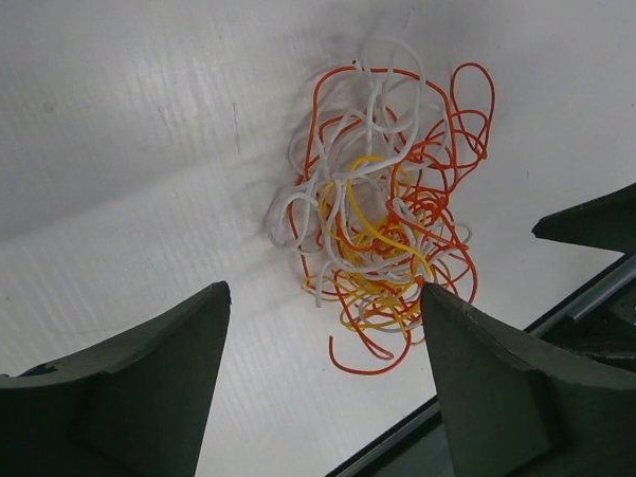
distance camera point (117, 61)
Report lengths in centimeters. About 17.0 centimeters
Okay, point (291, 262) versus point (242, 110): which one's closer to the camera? Point (242, 110)
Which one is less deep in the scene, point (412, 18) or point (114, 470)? Point (114, 470)
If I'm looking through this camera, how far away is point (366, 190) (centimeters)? About 25.1 centimeters
